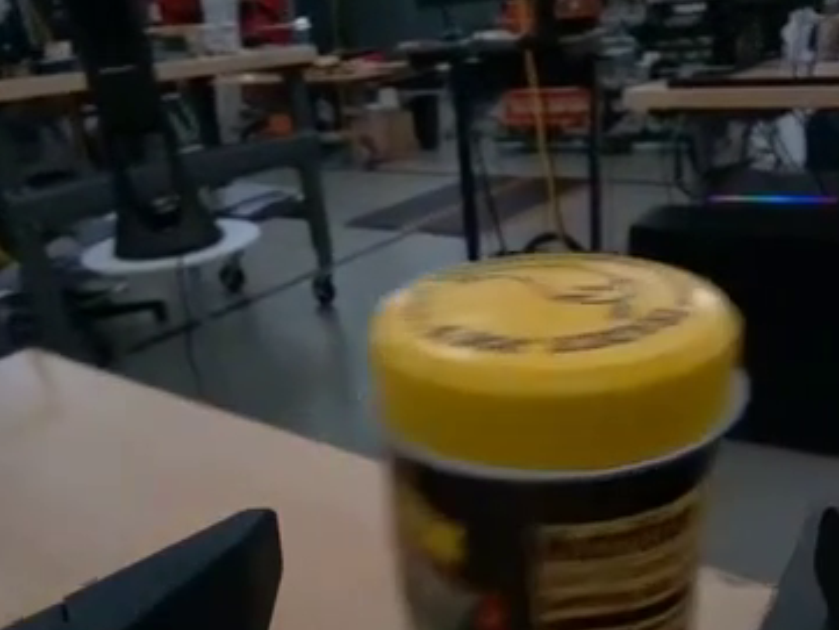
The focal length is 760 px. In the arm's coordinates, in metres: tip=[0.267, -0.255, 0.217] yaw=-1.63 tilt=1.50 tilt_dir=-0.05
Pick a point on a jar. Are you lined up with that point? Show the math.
Jar: at (554, 526)
Going straight down, the gripper lands at: (548, 539)
Offset right in the picture ~ 0.000 m
Offset up in the picture ~ -0.014 m
Picture right, in the arm's axes = (cos(yaw), sin(yaw)) = (cos(-1.63), sin(-1.63)) = (-0.059, -0.998)
Picture up, in the arm's axes = (-sin(yaw), cos(yaw)) = (0.998, -0.059)
Move = offset right * picture right + offset up * picture up = 0.000 * (-0.059, -0.998) + (-0.014) * (0.998, -0.059) = (-0.014, 0.001) m
New position = tip + move = (0.267, -0.255) + (-0.014, 0.001) = (0.253, -0.254) m
Length of the move = sqrt((-0.014)**2 + 0.001**2) = 0.014 m
Lined up (within 0.02 m)? 0.014 < 0.02, so yes
